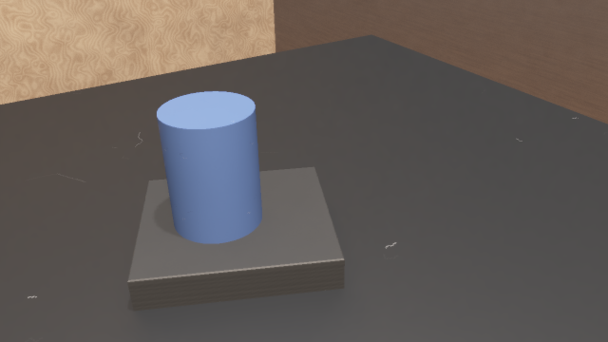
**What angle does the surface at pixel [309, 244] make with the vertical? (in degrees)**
90°.

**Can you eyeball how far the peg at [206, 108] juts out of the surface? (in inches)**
2.1 in.

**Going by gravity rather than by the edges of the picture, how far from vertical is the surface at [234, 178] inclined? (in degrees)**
0°.

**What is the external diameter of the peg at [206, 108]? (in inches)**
1.6 in.

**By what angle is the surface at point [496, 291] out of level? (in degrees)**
0°.

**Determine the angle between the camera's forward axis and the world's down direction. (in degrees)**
61°.

